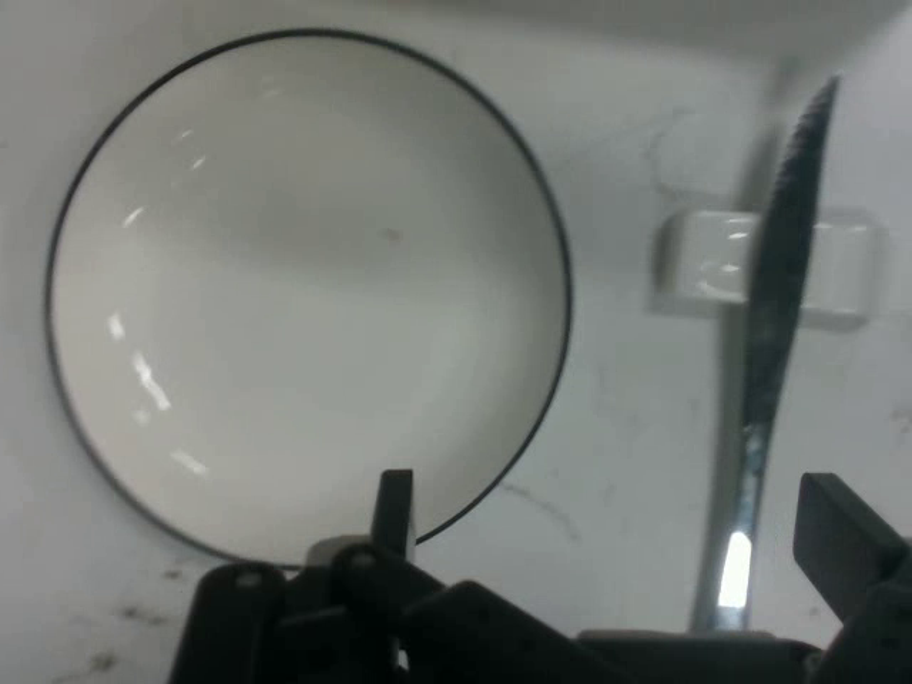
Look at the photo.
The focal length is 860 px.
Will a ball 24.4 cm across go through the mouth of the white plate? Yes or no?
No.
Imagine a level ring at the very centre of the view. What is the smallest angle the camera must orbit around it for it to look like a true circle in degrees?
4
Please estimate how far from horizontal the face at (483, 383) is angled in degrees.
2
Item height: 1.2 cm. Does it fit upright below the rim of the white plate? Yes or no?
Yes.
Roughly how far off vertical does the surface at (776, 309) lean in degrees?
73
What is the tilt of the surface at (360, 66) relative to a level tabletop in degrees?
60
